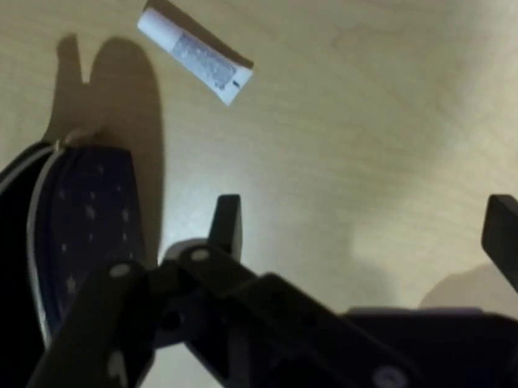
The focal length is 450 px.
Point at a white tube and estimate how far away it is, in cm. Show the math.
Location: (222, 73)
Opposite edges: (141, 16), (241, 88)
Size in pixels = √((241 - 141)² + (88 - 16)²) = 123 px
Real size ≈ 6.9 cm
Distance from the camera = focal length × real size / size in pixels = 450 × 6.9 / 123 = 25.2 cm
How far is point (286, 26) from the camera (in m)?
0.268
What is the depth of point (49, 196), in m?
0.214
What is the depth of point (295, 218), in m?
0.317
